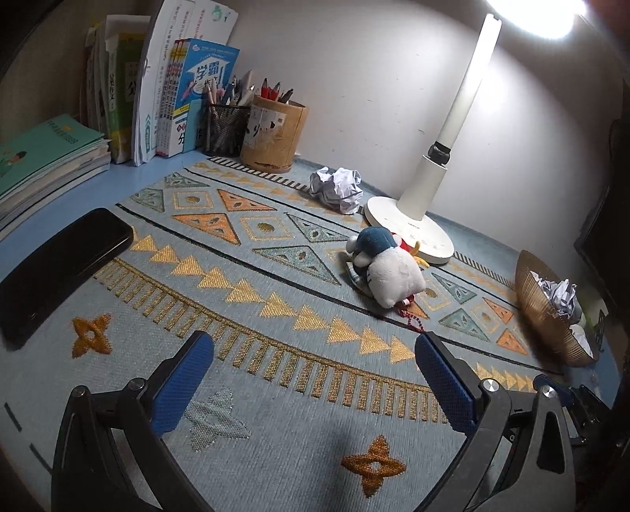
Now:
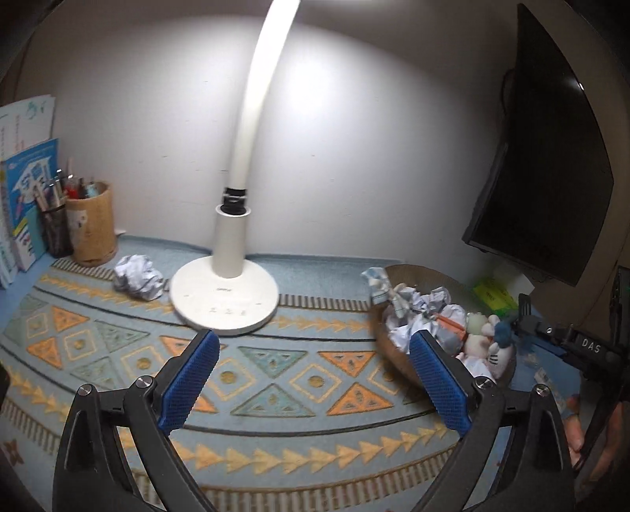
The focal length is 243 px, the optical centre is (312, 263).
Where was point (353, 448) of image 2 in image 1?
[512, 376]
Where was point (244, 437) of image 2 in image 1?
[451, 345]
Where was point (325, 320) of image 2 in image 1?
[481, 277]
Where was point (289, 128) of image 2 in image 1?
[477, 116]
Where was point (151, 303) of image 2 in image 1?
[346, 217]
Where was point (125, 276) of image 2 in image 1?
[329, 182]
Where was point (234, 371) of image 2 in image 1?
[433, 290]
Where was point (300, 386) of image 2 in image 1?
[477, 316]
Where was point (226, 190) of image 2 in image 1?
[436, 144]
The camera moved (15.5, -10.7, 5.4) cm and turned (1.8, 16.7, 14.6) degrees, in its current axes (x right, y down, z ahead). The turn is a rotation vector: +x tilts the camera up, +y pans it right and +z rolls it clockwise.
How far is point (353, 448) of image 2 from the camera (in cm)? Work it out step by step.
Same point in image 1: (512, 376)
Lens distortion: too large to triangulate
Depth ~ 19.2 cm
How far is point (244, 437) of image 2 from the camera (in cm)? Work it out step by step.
Same point in image 1: (451, 345)
Lens distortion: too large to triangulate
Depth ~ 17.9 cm
